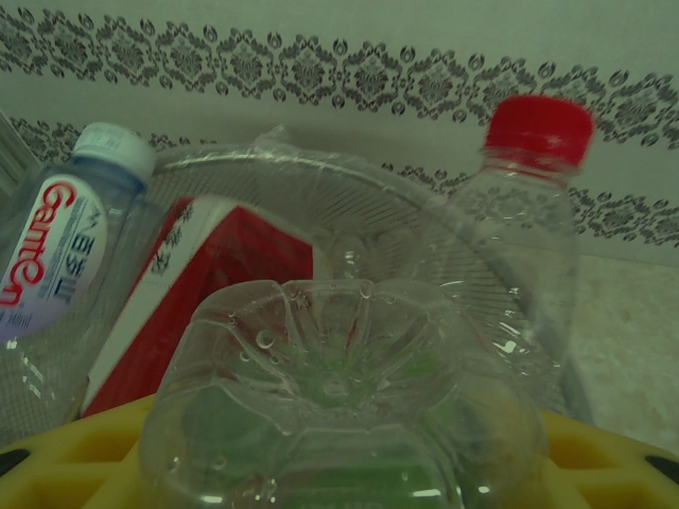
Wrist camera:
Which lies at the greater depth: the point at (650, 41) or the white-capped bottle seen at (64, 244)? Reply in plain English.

The point at (650, 41) is further away.

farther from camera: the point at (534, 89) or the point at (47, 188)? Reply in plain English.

The point at (534, 89), it's more distant.

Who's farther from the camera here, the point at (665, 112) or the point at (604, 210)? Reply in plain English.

The point at (604, 210) is more distant.

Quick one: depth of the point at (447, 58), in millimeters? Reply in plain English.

361 mm, roughly.

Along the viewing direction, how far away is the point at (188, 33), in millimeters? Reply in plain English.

379 mm from the camera.

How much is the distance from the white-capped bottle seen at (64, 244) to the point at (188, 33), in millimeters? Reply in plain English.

Roughly 306 mm.

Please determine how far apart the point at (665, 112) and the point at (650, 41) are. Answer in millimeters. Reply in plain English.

About 75 mm apart.

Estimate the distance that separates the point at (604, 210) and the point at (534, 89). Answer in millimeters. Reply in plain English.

It comes to 188 mm.

